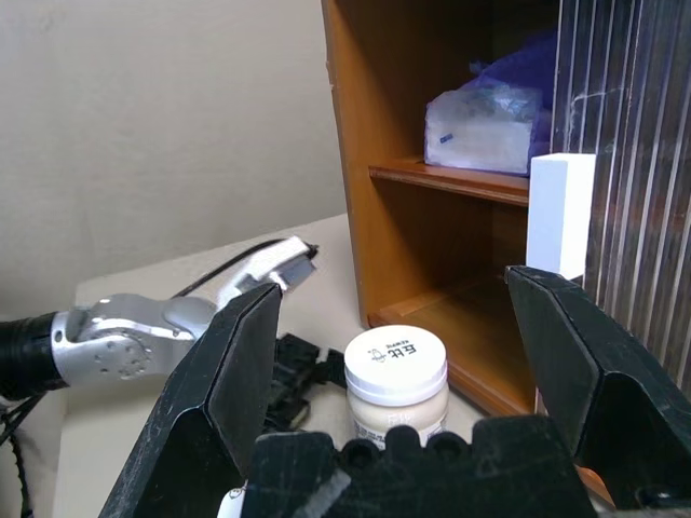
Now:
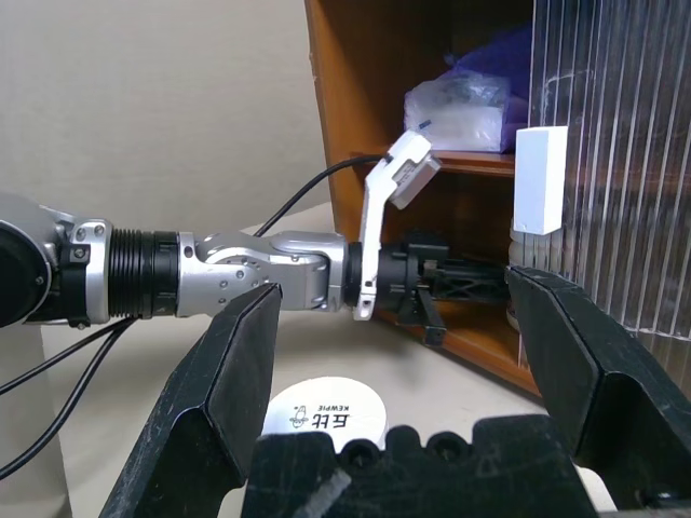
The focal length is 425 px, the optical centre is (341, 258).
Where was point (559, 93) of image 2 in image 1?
[587, 114]
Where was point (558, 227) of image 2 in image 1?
[580, 273]
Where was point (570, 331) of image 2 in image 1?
on the gripper
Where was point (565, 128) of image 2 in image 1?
[592, 157]
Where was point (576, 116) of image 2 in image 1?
[606, 142]
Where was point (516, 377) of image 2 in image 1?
hidden
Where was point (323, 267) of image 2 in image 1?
moved
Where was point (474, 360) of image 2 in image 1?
[484, 408]
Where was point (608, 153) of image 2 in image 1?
[644, 190]
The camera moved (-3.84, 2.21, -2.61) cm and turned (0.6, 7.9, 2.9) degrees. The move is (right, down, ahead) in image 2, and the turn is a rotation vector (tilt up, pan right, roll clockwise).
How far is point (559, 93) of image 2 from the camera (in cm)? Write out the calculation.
Match in image 1: (587, 114)
Lens distortion: small
With the camera's turn undone = (587, 114) rotated by (-0.6, -7.9, -2.9) degrees = (507, 118)
Shift in x = 507 - 559 = -52 px
Pixels from centre = 507 - 341 = 166 px
Depth = (focal length · move right - pixels from centre · move ahead) / shift = (425 · (-3.84) - 166 · (-2.61)) / (-52) = (-1632 - (-433.26)) / (-52) = -1198.74 / (-52) = 23.1 cm
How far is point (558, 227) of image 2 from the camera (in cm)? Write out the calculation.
Match in image 1: (580, 273)
Lens distortion: small
With the camera's turn undone = (580, 273) rotated by (-0.6, -7.9, -2.9) degrees = (509, 266)
Shift in x = 509 - 558 = -49 px
Pixels from centre = 509 - 341 = 168 px
Depth = (focal length · move right - pixels from centre · move ahead) / shift = (425 · (-3.84) - 168 · (-2.61)) / (-49) = (-1632 - (-438.48)) / (-49) = -1193.52 / (-49) = 24.4 cm
